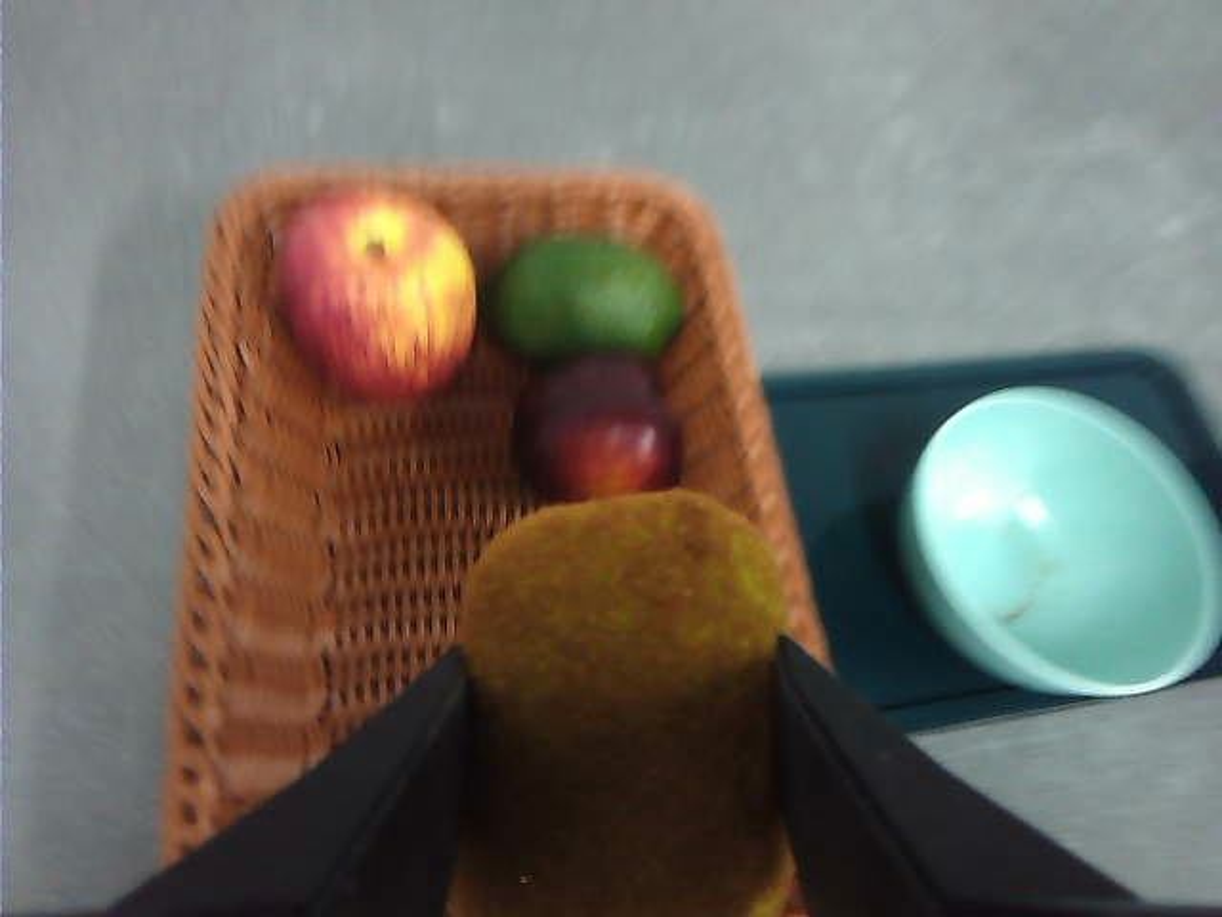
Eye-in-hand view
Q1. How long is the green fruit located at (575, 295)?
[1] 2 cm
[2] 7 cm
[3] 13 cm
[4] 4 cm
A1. 2

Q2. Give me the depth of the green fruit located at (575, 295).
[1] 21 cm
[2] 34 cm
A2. 2

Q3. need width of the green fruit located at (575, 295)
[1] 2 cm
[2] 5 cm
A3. 2

